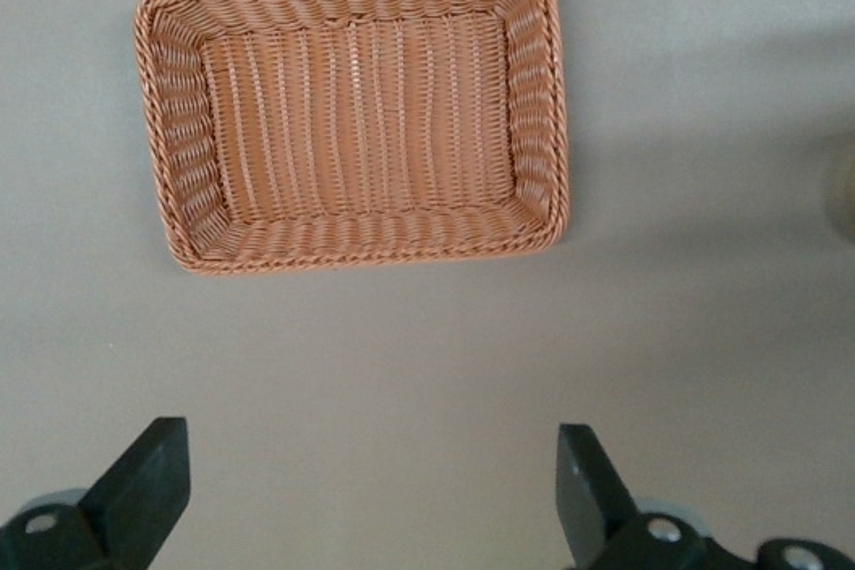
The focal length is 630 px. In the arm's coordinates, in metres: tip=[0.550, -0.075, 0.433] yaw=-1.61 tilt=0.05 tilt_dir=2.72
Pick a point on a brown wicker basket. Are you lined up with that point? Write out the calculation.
Brown wicker basket: at (348, 115)
Spot straight below the gripper: (410, 231)
Offset right in the picture ≈ -0.054 m
Offset up in the picture ≈ 0.104 m
Picture right, in the arm's axes = (cos(yaw), sin(yaw)) = (cos(-1.61), sin(-1.61)) = (-0.039, -0.999)
Picture up, in the arm's axes = (-sin(yaw), cos(yaw)) = (0.999, -0.039)
Move = offset right × picture right + offset up × picture up = -0.054 × (-0.039, -0.999) + 0.104 × (0.999, -0.039) = (0.106, 0.050) m
Target = tip + move = (0.550, -0.075) + (0.106, 0.050) = (0.656, -0.025) m
Distance to move = √(0.106² + 0.050²) = 0.117 m
Lined up (within 0.02 m)? 0.117 ≥ 0.02, so no
